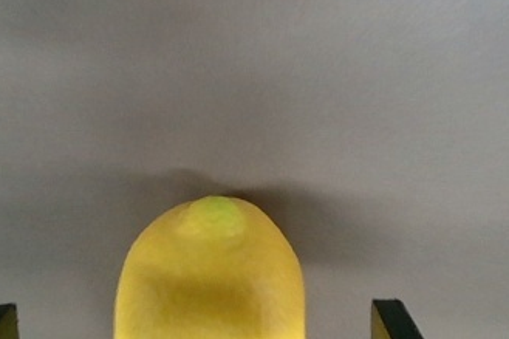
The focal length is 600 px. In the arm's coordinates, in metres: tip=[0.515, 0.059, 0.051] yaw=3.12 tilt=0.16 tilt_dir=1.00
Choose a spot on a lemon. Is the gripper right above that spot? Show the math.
Lemon: at (211, 324)
Spot straight below the gripper: (195, 307)
Gap right in the picture ≈ 0.004 m
Gap up in the picture ≈ -0.004 m
Picture right, in the arm's axes = (cos(yaw), sin(yaw)) = (cos(3.12), sin(3.12)) = (-1.000, 0.022)
Picture up, in the arm's axes = (-sin(yaw), cos(yaw)) = (-0.022, -1.000)
Move = gap right * picture right + gap up * picture up = 0.004 * (-1.000, 0.022) + (-0.004) * (-0.022, -1.000) = (-0.004, 0.004) m
Target = tip + move = (0.515, 0.059) + (-0.004, 0.004) = (0.511, 0.063) m
Length of the move = sqrt((-0.004)^2 + 0.004^2) = 0.006 m
Lined up (within 0.02 m)? 0.006 < 0.02, so yes
